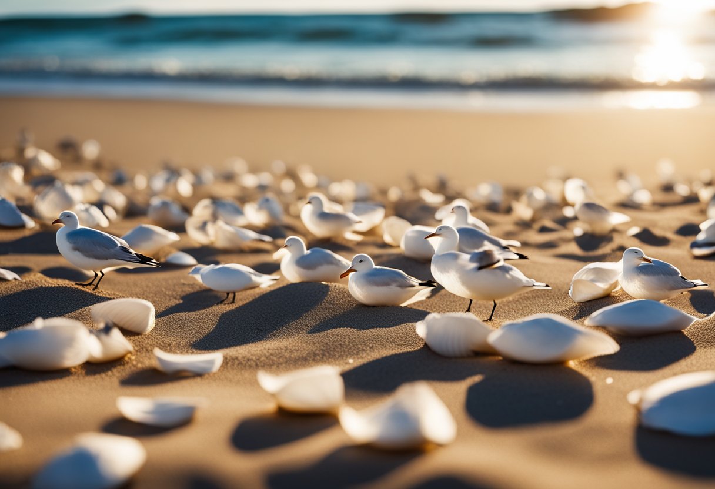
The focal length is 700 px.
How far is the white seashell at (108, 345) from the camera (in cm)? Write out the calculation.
Edge pixels: (88, 360), (133, 348)
Physical size ≈ 17.3 cm
Size in the image = √((133 − 88)² + (360 − 348)²) = 47 px
Distance = focal length × physical size ÷ size in the image = 700 × 17.3 ÷ 47 = 257.7 cm
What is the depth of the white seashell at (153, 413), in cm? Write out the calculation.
Edge pixels: (116, 400), (202, 403)
Physical size ≈ 26.5 cm
Size in the image = √((202 − 116)² + (403 − 400)²) = 86 px
Distance = focal length × physical size ÷ size in the image = 700 × 26.5 ÷ 86 = 215.7 cm
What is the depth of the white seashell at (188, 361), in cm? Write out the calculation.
Edge pixels: (153, 354), (223, 359)
Physical size ≈ 25.4 cm
Size in the image = √((223 − 153)² + (359 − 354)²) = 70 px
Distance = focal length × physical size ÷ size in the image = 700 × 25.4 ÷ 70 = 254.0 cm
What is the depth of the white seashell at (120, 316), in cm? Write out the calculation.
Edge pixels: (90, 307), (155, 319)
Physical size ≈ 27.3 cm
Size in the image = √((155 − 90)² + (319 − 307)²) = 66 px
Distance = focal length × physical size ÷ size in the image = 700 × 27.3 ÷ 66 = 289.5 cm
